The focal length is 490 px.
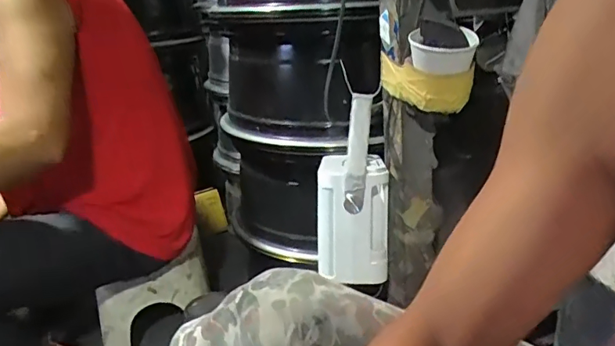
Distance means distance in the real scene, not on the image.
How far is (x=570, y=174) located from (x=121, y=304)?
95.0 cm

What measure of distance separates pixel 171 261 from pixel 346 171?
0.477m

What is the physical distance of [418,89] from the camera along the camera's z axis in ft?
2.021

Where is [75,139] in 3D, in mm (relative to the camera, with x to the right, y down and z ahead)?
(-383, -55, 805)

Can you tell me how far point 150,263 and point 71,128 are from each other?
0.291 m

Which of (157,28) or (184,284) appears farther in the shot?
(157,28)

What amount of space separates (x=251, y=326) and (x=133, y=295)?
2.132 feet

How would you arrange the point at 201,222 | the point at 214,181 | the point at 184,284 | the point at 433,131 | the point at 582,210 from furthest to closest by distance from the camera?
1. the point at 214,181
2. the point at 201,222
3. the point at 184,284
4. the point at 433,131
5. the point at 582,210

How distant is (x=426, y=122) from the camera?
0.691m

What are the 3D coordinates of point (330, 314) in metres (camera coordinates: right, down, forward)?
(0.020, 0.122, 0.422)

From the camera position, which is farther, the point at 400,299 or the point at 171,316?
the point at 171,316

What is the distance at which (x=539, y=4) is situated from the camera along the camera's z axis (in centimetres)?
64.3

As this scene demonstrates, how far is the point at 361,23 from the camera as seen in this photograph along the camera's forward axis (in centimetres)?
82.2

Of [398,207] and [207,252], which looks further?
[207,252]

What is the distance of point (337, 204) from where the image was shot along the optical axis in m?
0.658

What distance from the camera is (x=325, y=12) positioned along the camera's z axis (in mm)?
839

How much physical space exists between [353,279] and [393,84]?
277 millimetres

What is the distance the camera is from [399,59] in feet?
2.179

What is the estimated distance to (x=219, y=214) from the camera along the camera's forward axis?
1624 mm

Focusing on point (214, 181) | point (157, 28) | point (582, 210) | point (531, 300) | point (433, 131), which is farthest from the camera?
point (214, 181)

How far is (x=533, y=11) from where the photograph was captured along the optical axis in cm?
64.4

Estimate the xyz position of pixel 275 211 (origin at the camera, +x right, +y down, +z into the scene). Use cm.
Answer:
(-6.9, 8.5, 106.5)

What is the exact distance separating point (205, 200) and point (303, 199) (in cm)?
73.6
